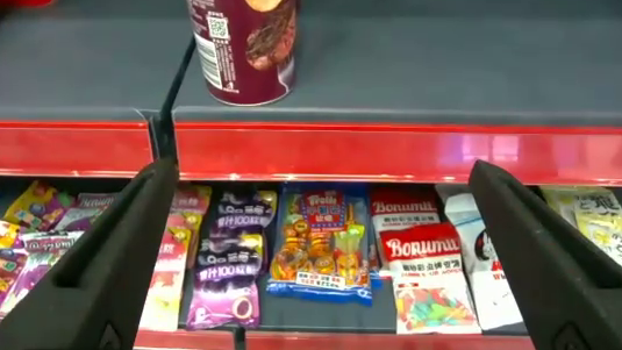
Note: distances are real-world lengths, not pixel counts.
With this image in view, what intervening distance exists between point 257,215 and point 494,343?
1.412 ft

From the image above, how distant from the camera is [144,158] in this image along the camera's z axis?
0.870 feet

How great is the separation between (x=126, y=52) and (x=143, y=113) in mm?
85

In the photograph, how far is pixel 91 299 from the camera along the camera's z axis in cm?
7.0

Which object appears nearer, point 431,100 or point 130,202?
point 130,202

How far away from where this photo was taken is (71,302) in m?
0.069

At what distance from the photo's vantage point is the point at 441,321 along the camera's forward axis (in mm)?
572

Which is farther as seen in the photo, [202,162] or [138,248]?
[202,162]

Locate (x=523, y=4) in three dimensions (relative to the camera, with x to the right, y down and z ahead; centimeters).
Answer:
(20.3, -16.3, 37.4)

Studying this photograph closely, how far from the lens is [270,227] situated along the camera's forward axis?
26.09 inches

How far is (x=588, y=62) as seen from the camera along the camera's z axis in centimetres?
30.3

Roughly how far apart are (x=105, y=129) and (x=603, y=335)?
0.279m

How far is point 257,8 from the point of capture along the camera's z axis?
0.216 metres

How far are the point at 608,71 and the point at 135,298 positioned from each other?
352 mm

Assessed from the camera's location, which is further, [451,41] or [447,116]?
[451,41]

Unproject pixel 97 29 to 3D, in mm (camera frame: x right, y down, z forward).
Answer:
(-192, -130, 335)

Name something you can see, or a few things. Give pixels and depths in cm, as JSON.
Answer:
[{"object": "maroon can", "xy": [242, 31], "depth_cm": 22.2}]

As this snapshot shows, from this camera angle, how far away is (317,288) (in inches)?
22.67
